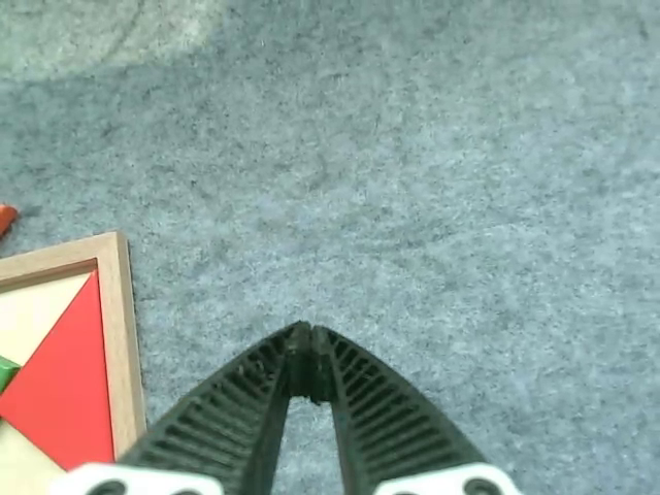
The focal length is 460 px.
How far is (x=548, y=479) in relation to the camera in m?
0.168

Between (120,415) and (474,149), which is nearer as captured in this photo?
(120,415)

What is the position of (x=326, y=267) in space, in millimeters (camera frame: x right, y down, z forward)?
(-7, 8, 197)

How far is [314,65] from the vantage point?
22.3 centimetres

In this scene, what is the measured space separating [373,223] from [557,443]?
10.9 cm

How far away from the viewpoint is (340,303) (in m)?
0.192

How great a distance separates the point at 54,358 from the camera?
19.0 centimetres

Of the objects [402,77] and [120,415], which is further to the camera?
[402,77]

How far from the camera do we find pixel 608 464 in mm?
167

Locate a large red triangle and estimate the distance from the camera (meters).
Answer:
(62, 392), 0.186 meters

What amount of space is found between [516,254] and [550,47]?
0.099 meters

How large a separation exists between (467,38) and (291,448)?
0.196m

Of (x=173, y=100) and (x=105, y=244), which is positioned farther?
(x=173, y=100)

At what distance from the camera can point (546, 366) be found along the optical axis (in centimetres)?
17.7

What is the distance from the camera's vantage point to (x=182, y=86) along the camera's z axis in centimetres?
22.8

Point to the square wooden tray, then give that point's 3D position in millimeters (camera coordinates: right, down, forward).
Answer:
[122, 308], at (-91, 25, 194)

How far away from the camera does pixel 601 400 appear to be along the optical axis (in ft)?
0.563

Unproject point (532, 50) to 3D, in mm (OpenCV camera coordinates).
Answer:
(87, -90, 213)

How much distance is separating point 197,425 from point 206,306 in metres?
0.115
